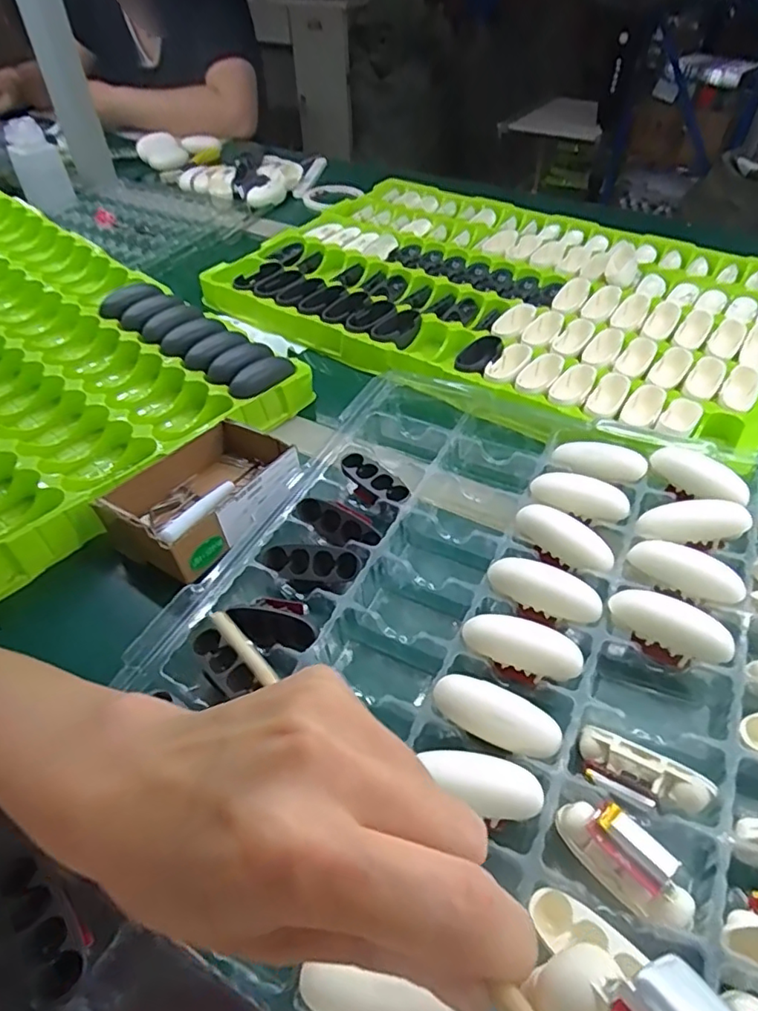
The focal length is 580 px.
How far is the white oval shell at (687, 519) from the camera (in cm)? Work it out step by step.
Edges: (635, 524), (753, 520)
True size ≈ 7.7 cm
Size in the image = √((753 − 635)² + (524 − 520)²) = 118 px
Depth = focal length × true size ÷ size in the image = 580 × 7.7 ÷ 118 = 37.8 cm
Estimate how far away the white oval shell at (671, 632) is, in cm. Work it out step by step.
Edges: (610, 597), (733, 659)
True size ≈ 7.7 cm
Size in the image = √((733 − 610)² + (659 − 597)²) = 138 px
Depth = focal length × true size ÷ size in the image = 580 × 7.7 ÷ 138 = 32.4 cm
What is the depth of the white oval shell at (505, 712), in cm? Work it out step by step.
Edges: (434, 686), (560, 749)
True size ≈ 7.1 cm
Size in the image = √((560 − 434)² + (749 − 686)²) = 141 px
Depth = focal length × true size ÷ size in the image = 580 × 7.1 ÷ 141 = 29.2 cm
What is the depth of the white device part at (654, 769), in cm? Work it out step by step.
Edges: (577, 741), (712, 805)
True size ≈ 7.2 cm
Size in the image = √((712 − 577)² + (805 − 741)²) = 149 px
Depth = focal length × true size ÷ size in the image = 580 × 7.2 ÷ 149 = 28.0 cm
